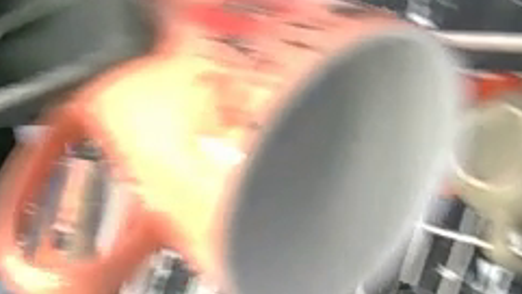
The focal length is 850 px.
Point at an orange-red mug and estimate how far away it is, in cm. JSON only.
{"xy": [280, 135], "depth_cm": 19.0}
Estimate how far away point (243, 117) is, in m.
0.182
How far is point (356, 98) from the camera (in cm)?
20.1
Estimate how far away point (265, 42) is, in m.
0.186
